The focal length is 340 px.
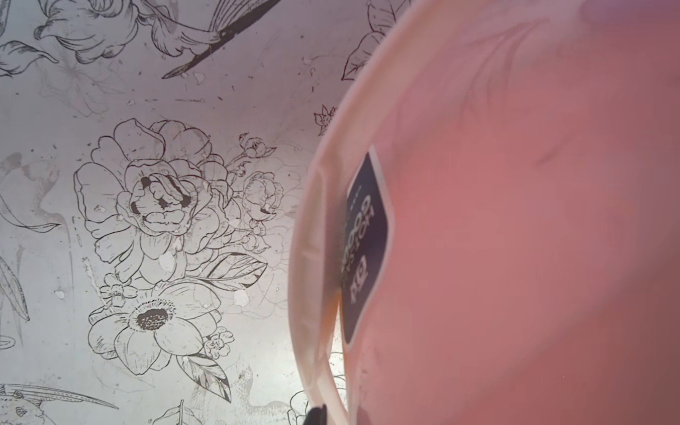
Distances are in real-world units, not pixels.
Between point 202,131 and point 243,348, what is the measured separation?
148 millimetres

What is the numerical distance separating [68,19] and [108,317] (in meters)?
0.187

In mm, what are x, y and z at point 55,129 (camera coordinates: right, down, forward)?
(-189, -51, 234)

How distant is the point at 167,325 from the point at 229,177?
0.112 meters

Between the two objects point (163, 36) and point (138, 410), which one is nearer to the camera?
point (163, 36)

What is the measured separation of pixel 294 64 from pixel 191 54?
6.7 cm

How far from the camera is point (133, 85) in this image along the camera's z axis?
0.763ft

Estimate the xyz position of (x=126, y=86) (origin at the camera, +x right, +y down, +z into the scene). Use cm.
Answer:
(-14.0, -7.7, 23.3)

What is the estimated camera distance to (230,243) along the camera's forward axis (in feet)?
0.795

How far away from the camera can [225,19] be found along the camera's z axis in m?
0.230

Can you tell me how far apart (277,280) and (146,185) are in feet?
0.354

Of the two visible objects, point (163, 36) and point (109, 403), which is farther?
point (109, 403)

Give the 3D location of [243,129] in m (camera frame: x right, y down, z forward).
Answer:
(-0.065, -0.052, 0.236)

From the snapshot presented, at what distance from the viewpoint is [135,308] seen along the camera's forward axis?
0.245m

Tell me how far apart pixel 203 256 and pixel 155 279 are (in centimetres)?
3.8

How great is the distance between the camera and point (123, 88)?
0.233m

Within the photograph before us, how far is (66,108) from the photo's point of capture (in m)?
0.233

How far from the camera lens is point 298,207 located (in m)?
0.240

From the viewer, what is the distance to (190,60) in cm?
23.2

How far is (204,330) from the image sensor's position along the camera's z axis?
9.75 inches
